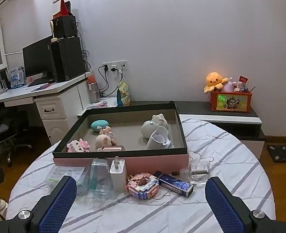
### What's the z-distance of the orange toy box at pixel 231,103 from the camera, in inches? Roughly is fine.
48

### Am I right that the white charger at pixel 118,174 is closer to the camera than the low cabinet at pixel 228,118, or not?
yes

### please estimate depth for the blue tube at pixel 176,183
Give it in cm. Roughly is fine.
28

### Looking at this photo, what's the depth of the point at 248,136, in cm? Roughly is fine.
110

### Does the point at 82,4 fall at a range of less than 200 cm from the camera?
yes

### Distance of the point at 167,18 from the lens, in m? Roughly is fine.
1.27

